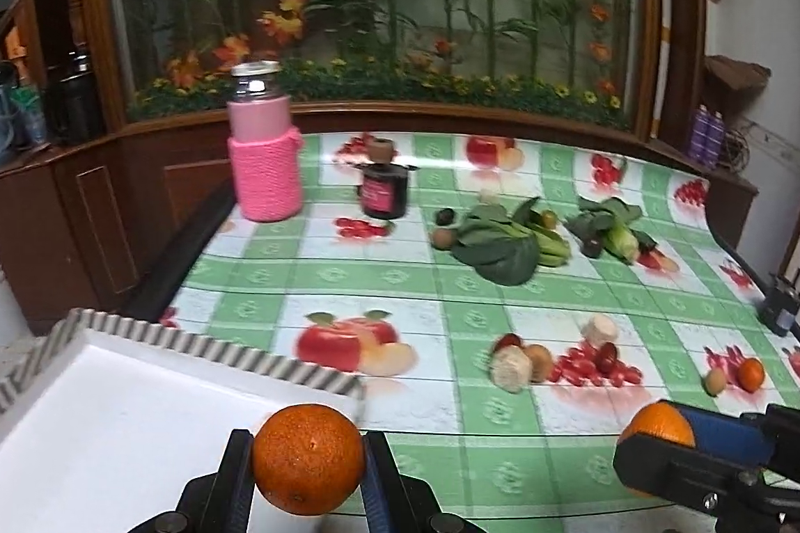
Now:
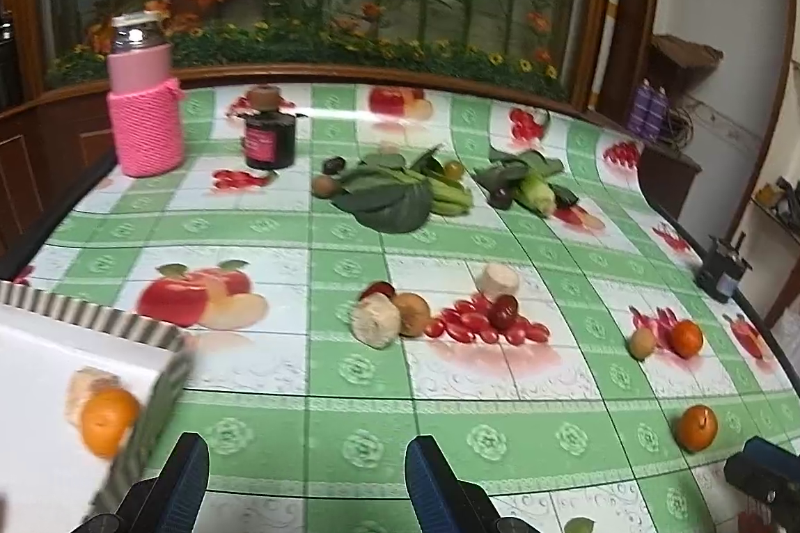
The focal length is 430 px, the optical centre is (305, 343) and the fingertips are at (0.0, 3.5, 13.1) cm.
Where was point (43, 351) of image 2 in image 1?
[208, 394]
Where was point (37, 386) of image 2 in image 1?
[203, 428]
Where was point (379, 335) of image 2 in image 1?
[516, 381]
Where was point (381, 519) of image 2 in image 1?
out of view
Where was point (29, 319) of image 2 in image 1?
[192, 363]
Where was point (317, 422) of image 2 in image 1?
[471, 456]
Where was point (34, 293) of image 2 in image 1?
[188, 336]
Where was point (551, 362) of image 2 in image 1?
[645, 401]
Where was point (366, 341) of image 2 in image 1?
[503, 387]
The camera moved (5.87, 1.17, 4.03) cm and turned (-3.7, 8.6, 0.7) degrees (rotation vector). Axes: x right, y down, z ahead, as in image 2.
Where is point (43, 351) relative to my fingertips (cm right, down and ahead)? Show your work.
Same point in image 1: (208, 394)
Lens distortion: too large to triangulate
Depth by eye ≈ 23.1 cm
Right of the camera ≈ -16.2 cm
Down from the camera ≈ 0.5 cm
From the fingertips = (right, down, depth) - fingertips = (-16.2, 0.5, 23.1) - (0.0, 3.5, 13.1) = (-16.2, -3.0, 10.0) cm
Is that point where the fingertips would close? no
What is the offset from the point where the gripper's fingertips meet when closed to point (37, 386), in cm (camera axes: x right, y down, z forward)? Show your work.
Same point in image 1: (203, 428)
Lens distortion: too large to triangulate
Depth by eye ≈ 21.3 cm
Right of the camera ≈ -15.5 cm
Down from the camera ≈ 2.5 cm
From the fingertips = (right, down, depth) - fingertips = (-15.5, 2.5, 21.3) - (0.0, 3.5, 13.1) = (-15.5, -1.0, 8.2) cm
Is that point where the fingertips would close? no
